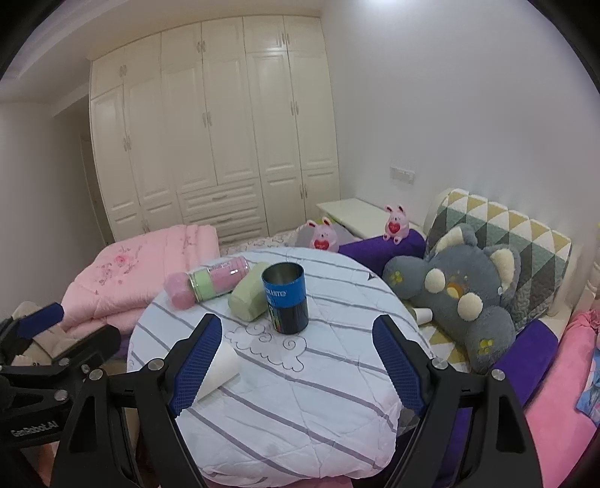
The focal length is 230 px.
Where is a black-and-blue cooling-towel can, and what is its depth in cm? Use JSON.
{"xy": [286, 309], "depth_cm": 34.4}
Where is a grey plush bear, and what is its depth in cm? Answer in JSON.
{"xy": [467, 285], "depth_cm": 60.8}
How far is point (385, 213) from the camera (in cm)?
157.4
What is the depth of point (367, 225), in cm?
140.0
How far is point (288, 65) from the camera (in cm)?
159.1
